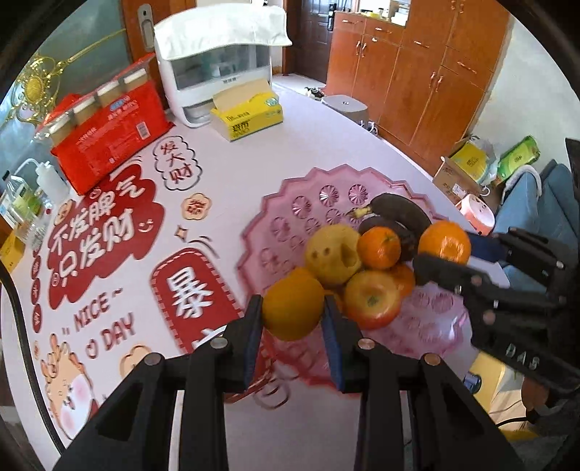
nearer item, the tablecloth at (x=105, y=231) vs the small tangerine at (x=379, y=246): The small tangerine.
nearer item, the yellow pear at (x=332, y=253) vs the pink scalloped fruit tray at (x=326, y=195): The yellow pear.
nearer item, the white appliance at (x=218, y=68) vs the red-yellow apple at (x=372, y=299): The red-yellow apple.
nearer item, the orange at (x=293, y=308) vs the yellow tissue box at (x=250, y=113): The orange.
